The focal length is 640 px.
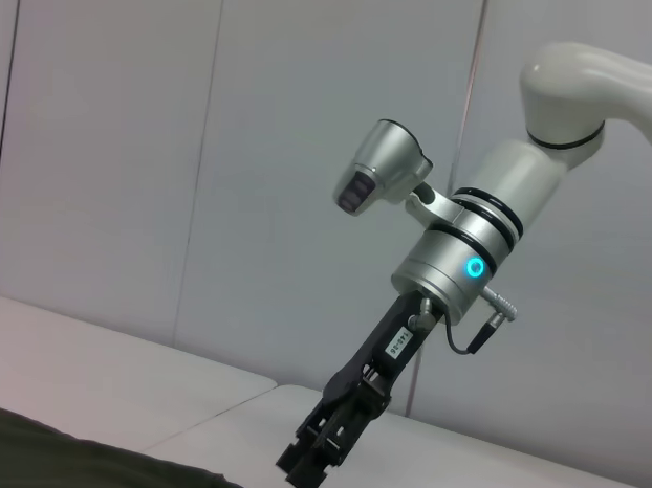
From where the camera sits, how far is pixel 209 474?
523 millimetres

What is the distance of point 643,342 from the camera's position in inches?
26.98

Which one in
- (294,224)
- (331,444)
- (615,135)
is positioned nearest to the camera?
(331,444)

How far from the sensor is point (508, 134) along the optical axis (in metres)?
0.727

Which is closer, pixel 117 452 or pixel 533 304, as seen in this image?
pixel 117 452

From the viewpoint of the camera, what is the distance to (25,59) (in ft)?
3.266

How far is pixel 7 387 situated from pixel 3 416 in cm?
8.8

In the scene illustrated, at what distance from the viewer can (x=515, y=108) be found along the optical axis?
72.3cm

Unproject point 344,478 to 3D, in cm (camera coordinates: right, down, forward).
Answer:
(1.7, 21.6, 58.8)

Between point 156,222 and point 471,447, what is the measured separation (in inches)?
20.47

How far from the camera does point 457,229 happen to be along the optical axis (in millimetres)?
470

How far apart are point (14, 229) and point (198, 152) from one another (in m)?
0.362

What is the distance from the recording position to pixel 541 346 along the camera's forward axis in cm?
72.1

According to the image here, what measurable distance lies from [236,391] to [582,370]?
395mm

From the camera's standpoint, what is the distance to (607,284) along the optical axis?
69.5cm

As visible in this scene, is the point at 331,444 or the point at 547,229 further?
the point at 547,229

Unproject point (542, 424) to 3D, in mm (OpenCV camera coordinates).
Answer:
(242, 203, 724)

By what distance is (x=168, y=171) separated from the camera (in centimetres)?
90.5

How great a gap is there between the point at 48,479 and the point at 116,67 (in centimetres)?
62.7

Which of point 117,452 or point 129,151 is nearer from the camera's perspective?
point 117,452

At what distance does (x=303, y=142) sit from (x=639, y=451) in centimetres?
52.3

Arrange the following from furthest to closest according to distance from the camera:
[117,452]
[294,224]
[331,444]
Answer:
1. [294,224]
2. [117,452]
3. [331,444]

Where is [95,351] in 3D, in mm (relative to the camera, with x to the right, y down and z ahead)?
(-300, 141, 832)
